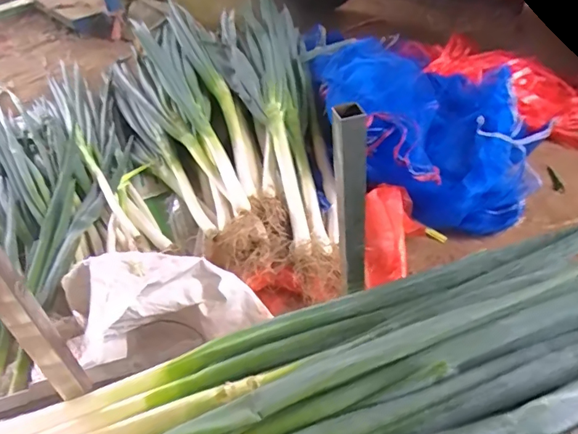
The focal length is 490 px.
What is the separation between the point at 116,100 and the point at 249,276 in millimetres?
768

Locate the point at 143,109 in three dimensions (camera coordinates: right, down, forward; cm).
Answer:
(-38.9, -28.8, 130.7)

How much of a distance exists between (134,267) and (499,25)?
1630 millimetres

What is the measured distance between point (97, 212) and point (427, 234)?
2.197 feet

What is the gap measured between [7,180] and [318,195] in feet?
2.384

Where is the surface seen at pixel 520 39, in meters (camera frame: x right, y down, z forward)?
(0.808, -0.618, 1.701)

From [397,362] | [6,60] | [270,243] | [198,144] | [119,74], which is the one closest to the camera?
[397,362]

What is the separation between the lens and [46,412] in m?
0.537

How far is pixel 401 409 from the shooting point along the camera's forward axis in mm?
390

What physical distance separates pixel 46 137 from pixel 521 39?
1.550 meters

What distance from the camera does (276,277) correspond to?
2.822ft

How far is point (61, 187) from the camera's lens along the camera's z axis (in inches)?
40.19

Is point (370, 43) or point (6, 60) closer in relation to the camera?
point (370, 43)

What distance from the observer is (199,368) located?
550 millimetres

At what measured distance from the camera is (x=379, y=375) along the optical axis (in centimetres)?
41.8

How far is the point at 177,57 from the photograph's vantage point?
1.361 m

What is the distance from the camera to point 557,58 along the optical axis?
1453 mm

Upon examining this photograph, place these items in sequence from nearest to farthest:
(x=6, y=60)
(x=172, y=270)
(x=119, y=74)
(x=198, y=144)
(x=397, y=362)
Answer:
(x=397, y=362) → (x=172, y=270) → (x=198, y=144) → (x=119, y=74) → (x=6, y=60)

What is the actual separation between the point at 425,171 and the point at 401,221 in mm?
103

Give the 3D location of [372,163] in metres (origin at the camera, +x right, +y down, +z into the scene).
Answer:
(0.169, -0.109, 0.985)

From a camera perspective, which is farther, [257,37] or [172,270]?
[257,37]

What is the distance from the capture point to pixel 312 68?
1.299 metres

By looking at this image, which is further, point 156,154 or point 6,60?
point 6,60
